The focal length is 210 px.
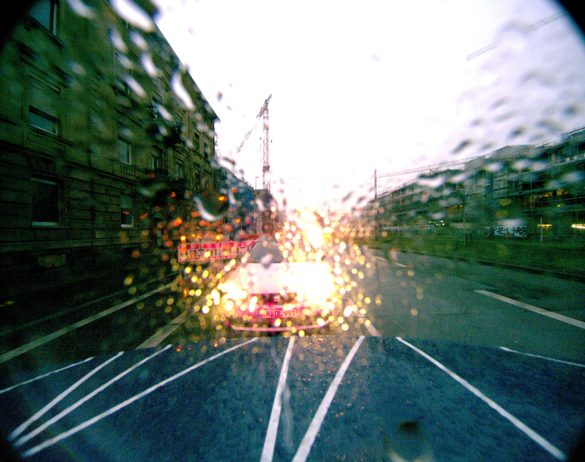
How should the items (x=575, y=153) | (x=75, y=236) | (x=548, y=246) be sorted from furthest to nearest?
1. (x=575, y=153)
2. (x=548, y=246)
3. (x=75, y=236)

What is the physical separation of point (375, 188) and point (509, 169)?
40914mm

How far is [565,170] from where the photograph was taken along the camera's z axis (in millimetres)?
37433

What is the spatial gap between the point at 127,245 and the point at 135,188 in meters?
3.36

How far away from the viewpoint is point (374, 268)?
8.38 metres

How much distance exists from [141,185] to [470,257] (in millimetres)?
18719

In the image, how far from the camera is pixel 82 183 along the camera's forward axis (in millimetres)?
9152

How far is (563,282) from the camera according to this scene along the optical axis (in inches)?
217

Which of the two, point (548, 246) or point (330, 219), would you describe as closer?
point (548, 246)

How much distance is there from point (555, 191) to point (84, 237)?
63.3 m

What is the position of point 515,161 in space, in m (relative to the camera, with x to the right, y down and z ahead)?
(46.49, -15.04, 43.11)

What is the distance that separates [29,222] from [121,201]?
430 centimetres

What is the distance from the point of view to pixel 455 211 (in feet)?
209

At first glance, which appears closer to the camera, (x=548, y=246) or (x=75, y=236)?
(x=75, y=236)

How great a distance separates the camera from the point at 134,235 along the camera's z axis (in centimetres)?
1193

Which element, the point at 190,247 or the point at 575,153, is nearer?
the point at 190,247

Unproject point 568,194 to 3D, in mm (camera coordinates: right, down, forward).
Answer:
(51518, -7275, 38534)

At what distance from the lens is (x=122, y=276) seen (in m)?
7.86

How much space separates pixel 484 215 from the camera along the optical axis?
50.5 metres

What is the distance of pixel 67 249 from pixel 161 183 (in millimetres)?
5948

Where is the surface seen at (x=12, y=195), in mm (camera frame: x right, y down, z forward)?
(-9437, -1288, 6908)

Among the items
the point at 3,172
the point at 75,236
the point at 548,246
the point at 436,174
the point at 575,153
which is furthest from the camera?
the point at 436,174

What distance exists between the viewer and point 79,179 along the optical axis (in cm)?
900
